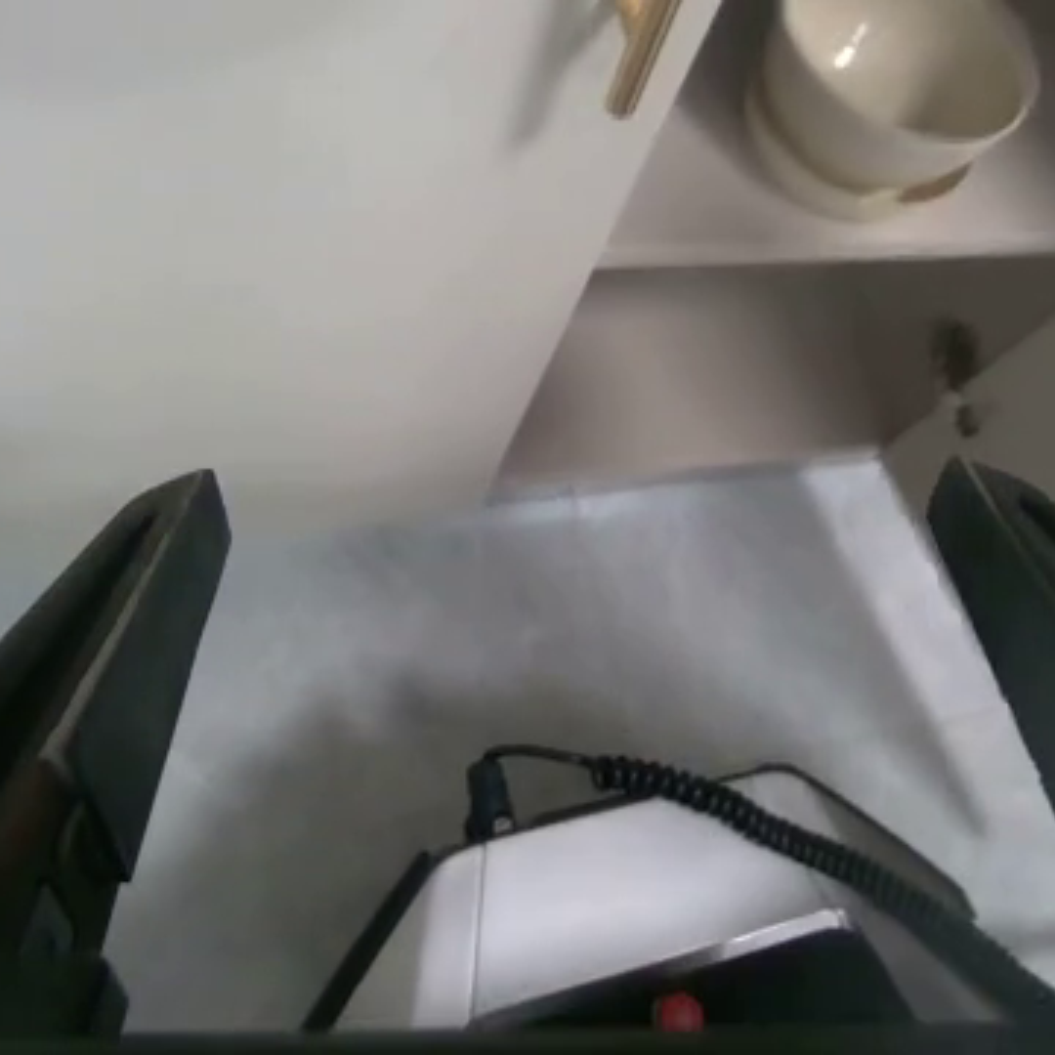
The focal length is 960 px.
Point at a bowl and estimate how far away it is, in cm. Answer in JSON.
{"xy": [889, 86], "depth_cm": 58.8}
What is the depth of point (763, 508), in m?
0.955
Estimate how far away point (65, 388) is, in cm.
50.1
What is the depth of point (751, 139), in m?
0.556
